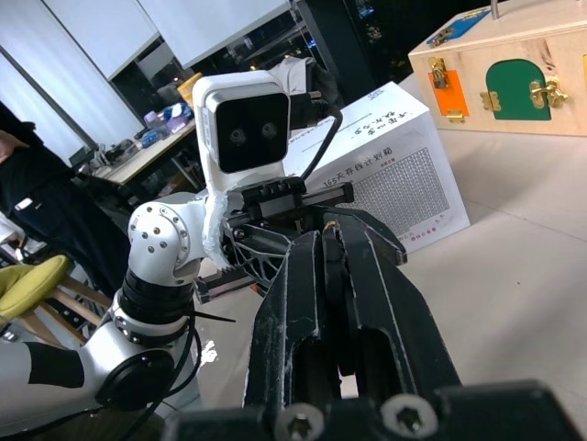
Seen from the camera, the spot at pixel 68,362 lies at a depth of 31 centimeters.
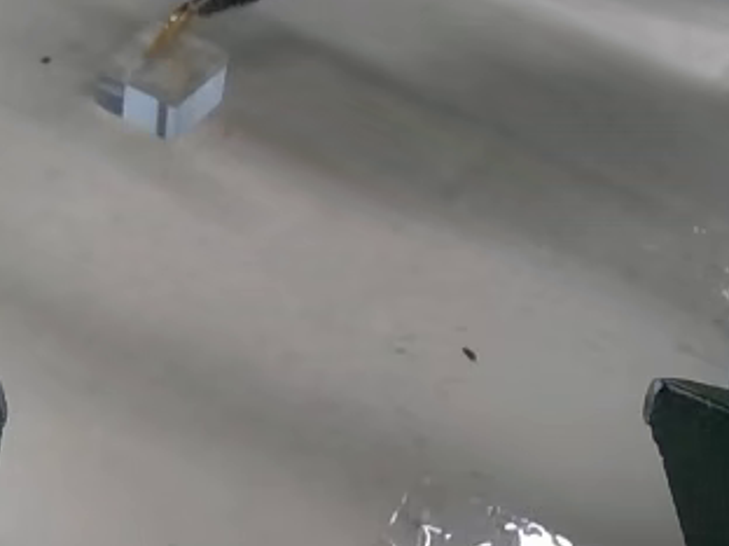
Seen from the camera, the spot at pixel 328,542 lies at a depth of 20 centimeters.
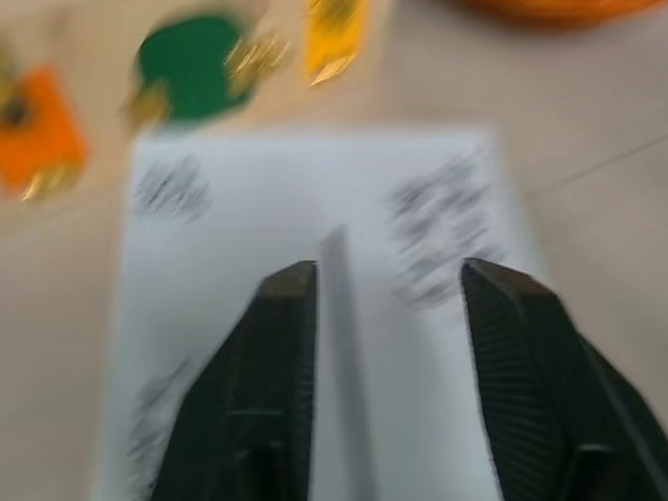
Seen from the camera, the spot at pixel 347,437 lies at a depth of 13 centimeters.
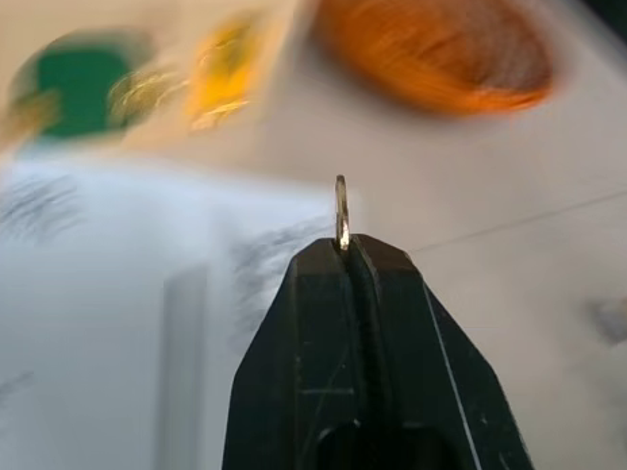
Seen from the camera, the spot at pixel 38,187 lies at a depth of 17 centimeters.
